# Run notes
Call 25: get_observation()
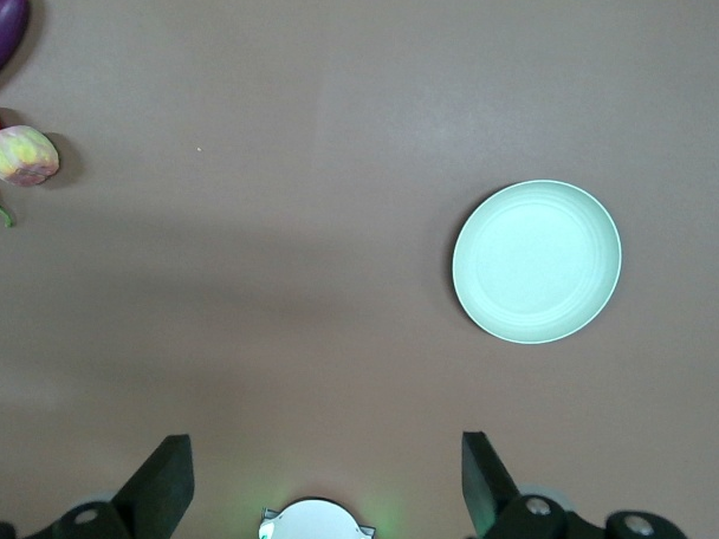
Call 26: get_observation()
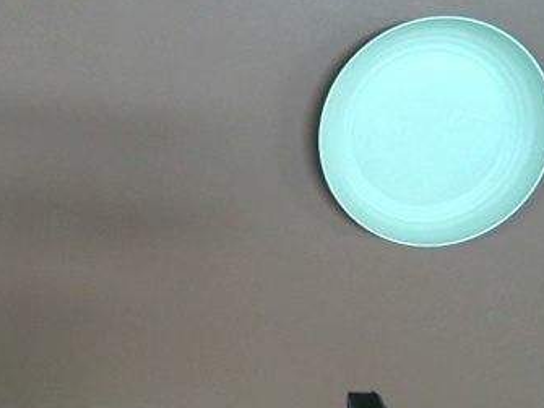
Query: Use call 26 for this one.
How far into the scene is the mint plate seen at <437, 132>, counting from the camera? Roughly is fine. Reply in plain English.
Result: The mint plate seen at <437, 132> lies at roughly 25in from the camera.
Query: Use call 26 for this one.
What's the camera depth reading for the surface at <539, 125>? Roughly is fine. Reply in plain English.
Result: From where the picture was taken, the surface at <539, 125> is about 25in away.
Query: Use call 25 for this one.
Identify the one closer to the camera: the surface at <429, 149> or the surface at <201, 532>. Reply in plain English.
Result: From the camera's viewpoint, the closer of the surface at <429, 149> and the surface at <201, 532> is the surface at <429, 149>.
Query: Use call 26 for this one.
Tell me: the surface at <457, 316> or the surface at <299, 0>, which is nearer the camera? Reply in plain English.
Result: For the surface at <457, 316> versus the surface at <299, 0>, closer to the camera is the surface at <299, 0>.
